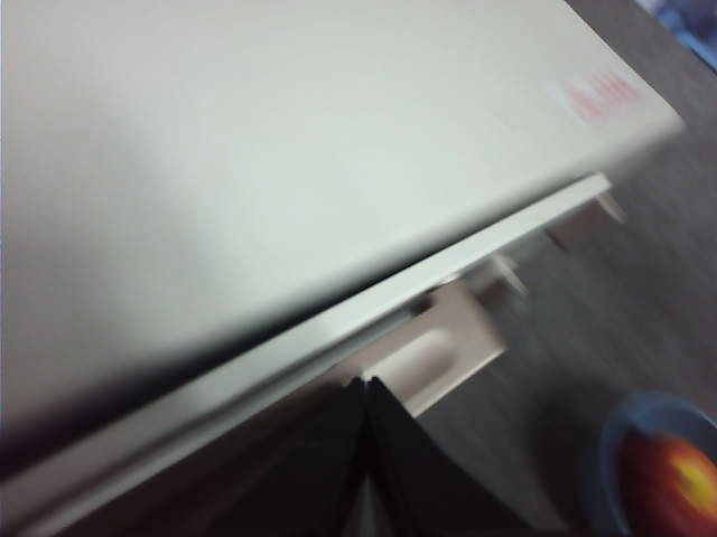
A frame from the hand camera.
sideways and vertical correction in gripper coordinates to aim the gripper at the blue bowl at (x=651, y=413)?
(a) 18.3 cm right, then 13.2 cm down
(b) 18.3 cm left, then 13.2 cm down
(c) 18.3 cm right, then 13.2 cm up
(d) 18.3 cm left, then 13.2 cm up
a
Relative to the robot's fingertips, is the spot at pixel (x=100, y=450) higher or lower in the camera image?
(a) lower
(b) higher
a
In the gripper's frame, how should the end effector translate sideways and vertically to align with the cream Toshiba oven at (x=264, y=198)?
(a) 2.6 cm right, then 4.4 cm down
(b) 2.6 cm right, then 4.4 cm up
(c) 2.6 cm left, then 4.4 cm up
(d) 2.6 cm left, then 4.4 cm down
c
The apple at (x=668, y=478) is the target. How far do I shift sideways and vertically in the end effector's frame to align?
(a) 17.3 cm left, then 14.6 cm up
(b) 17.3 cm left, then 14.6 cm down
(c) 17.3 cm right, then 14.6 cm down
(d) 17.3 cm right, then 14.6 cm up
c
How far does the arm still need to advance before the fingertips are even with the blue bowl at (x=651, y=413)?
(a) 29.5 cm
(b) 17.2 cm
b
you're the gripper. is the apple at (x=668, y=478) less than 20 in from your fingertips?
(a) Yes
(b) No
a
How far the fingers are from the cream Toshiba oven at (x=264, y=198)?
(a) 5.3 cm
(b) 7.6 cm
a
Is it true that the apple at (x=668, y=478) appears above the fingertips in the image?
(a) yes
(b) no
b
